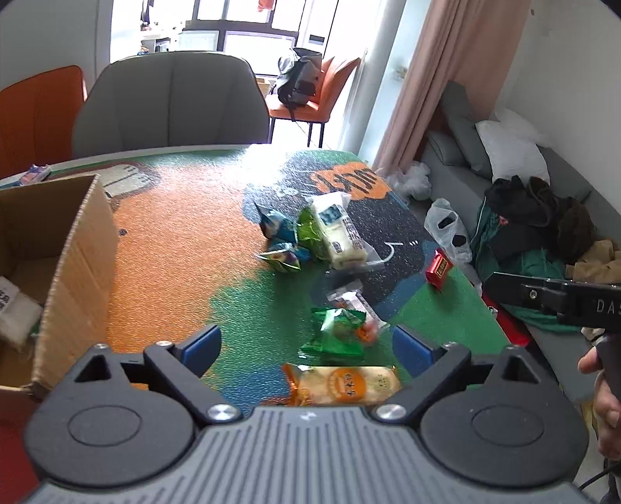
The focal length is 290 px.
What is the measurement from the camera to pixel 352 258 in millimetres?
308

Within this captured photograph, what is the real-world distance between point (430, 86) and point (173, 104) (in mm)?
1589

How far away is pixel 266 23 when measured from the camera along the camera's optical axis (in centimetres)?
220.6

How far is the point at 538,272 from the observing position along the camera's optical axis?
43.60 inches

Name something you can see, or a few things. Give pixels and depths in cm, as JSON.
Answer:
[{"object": "large white packet", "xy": [338, 233], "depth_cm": 32.9}, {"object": "red bar", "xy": [439, 270], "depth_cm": 33.5}, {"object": "orange-and-white packet", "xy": [344, 384], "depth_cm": 20.4}, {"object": "colourful table mat", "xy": [186, 240], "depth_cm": 30.6}, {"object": "open cardboard box", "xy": [74, 264], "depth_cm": 14.8}, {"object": "green packet", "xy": [338, 335], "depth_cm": 22.9}]

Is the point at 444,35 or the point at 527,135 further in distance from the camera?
the point at 527,135

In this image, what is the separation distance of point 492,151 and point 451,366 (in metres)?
1.98

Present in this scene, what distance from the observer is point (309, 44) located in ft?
7.89

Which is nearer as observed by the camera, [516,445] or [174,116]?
[516,445]

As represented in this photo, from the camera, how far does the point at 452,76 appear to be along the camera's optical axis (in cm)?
155.8

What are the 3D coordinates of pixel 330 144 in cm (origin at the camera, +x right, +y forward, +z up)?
(17.8, 209.4, 89.2)

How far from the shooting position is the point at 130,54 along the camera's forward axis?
748 mm

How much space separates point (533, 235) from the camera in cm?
116.6

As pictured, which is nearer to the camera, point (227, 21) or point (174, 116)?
point (174, 116)

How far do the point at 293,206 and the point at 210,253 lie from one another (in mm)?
143

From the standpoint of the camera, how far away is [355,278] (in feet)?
1.05

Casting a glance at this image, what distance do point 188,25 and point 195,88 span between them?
2.54 meters

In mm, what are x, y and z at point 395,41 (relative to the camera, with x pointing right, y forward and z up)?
(543, 1353, 1356)
